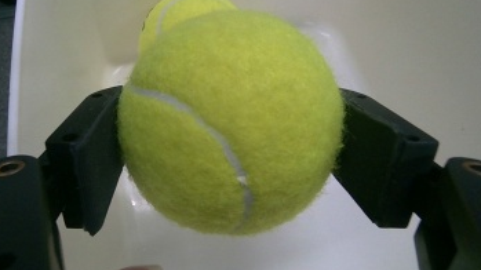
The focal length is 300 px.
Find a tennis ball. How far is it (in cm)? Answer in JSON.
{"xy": [230, 105], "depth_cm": 7.5}
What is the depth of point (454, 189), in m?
0.066
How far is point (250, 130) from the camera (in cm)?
7.5
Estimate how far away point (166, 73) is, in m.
0.081
